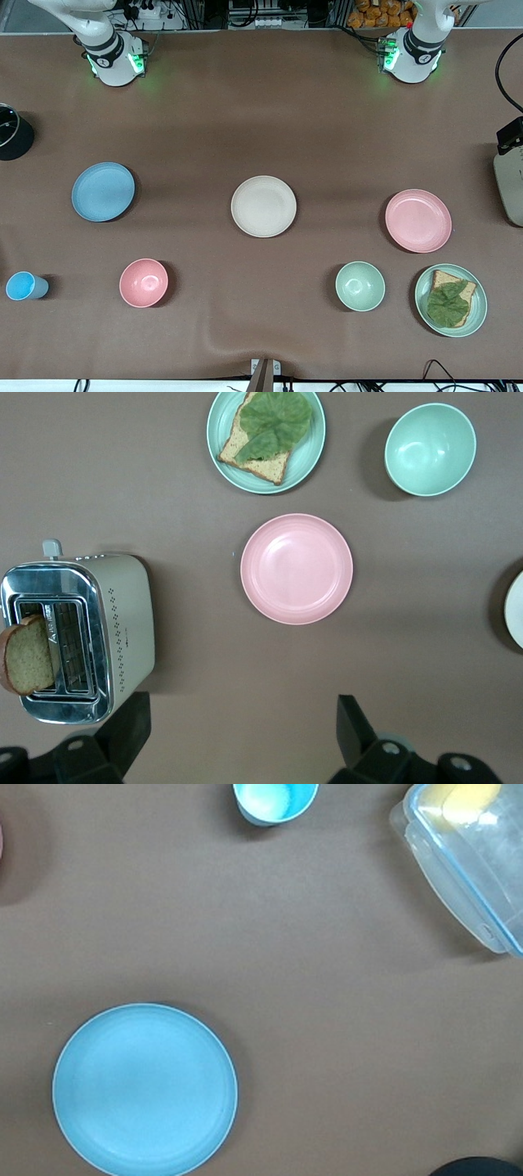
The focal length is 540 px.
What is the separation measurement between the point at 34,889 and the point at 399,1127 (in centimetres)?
48.0

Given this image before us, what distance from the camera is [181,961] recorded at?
0.572 meters

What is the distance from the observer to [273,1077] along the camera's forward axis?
0.596 m

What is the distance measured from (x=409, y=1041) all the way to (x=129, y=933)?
0.327m

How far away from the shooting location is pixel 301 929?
58.2 centimetres

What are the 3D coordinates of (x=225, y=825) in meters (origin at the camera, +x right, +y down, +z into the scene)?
(-0.038, -0.160, 0.562)

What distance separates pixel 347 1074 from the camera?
23.78 inches

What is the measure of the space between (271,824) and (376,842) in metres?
0.118

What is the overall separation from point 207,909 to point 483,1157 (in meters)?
0.418

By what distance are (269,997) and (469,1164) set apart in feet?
0.950

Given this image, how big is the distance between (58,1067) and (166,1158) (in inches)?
6.15

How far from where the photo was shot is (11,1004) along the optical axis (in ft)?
1.826

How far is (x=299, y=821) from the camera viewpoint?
570mm

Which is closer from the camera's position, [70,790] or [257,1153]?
[70,790]

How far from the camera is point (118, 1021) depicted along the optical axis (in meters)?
0.566

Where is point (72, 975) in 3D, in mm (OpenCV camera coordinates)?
(-205, -6, 561)

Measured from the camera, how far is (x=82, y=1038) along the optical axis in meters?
0.559

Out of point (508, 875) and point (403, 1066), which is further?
point (403, 1066)

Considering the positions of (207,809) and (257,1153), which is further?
(257,1153)

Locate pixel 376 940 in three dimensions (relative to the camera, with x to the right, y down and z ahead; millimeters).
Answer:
(121, -42, 591)

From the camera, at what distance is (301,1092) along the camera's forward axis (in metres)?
0.601
